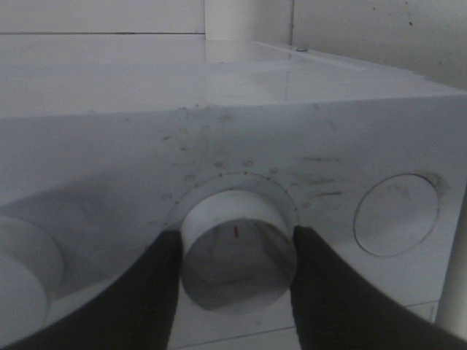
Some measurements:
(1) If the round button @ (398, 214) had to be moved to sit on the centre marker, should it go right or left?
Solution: Left
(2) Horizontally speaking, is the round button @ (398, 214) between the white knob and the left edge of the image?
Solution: No
